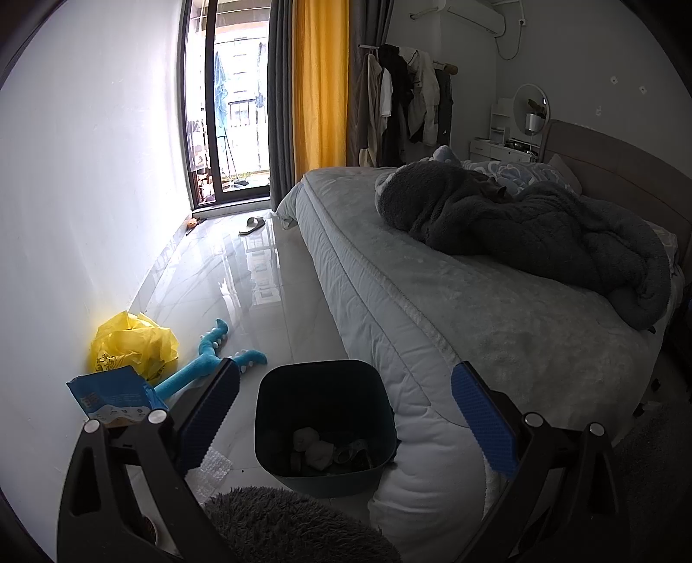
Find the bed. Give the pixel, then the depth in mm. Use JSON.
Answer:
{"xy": [433, 294], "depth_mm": 392}

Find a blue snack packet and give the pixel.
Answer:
(115,396)

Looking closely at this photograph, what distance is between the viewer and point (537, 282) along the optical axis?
0.44m

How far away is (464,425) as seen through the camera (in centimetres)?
24.2

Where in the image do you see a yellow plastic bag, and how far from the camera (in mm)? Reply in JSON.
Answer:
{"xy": [134, 342], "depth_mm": 654}

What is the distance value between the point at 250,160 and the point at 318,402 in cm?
220.9

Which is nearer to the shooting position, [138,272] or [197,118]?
[138,272]

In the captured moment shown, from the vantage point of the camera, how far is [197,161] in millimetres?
1882

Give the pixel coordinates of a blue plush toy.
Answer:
(216, 355)

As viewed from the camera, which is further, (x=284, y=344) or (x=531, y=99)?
(x=531, y=99)

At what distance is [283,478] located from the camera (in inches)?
12.02

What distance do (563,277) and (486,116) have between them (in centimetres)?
256.5

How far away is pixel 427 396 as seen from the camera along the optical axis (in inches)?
11.89

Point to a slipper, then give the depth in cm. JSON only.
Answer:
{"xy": [252, 224], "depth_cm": 175.7}

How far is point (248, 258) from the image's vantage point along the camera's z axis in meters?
1.40

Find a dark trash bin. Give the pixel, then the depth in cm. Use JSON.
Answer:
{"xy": [325, 422], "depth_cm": 58.6}

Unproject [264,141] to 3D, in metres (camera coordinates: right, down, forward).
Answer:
(-0.699, -1.274, 2.008)

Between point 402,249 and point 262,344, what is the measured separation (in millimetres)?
618

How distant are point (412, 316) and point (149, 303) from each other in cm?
126.8

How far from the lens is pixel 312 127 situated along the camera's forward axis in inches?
66.64

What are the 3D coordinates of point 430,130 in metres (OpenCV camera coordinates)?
(0.715, -1.293, 1.845)

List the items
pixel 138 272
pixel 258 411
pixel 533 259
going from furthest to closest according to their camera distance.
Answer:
1. pixel 138 272
2. pixel 533 259
3. pixel 258 411

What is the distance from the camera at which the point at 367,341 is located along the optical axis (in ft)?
1.57
